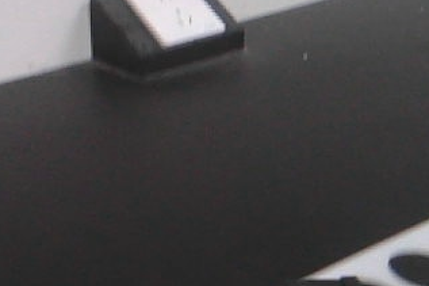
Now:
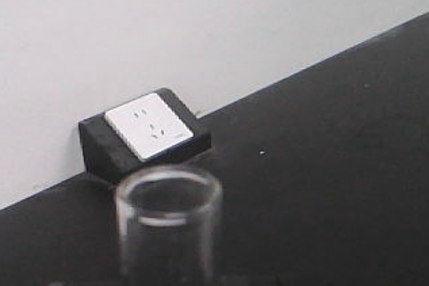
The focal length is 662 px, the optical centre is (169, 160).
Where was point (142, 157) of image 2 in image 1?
[164, 44]
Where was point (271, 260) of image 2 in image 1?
[327, 157]
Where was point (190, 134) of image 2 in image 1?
[221, 28]
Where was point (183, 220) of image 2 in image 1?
moved
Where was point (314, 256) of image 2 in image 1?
[383, 157]
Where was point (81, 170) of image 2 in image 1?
[87, 55]
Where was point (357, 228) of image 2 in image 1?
out of view
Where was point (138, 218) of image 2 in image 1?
moved
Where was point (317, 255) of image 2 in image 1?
[387, 155]
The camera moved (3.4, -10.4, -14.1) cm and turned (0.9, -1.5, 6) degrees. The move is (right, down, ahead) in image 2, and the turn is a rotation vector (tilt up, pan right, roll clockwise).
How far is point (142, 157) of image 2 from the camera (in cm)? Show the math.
In image 1: (164, 44)
Lens distortion: small
With the camera's turn undone = (164, 44) rotated by (-0.9, 1.5, -6) degrees = (170, 55)
Shift in y = 55 - 157 = -102 px
Pixels from centre = 55 - 160 = -105 px
Depth = (focal length × move down - pixels from centre × move ahead) / shift = (662 × (-10.4) - (-105) × (-14.1)) / (-102) = (-6884.8 - 1480.5) / (-102) = -8365.3 / (-102) = 82.0 cm
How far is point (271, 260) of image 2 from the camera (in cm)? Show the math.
In image 1: (327, 157)
Lens distortion: small
With the camera's turn undone = (327, 157) rotated by (-0.9, 1.5, -6) degrees = (345, 150)
Shift in y = 150 - 260 = -110 px
Pixels from centre = 150 - 160 = -10 px
Depth = (focal length × move down - pixels from centre × move ahead) / shift = (662 × (-10.4) - (-10) × (-14.1)) / (-110) = (-6884.8 - 141) / (-110) = -7025.8 / (-110) = 63.9 cm
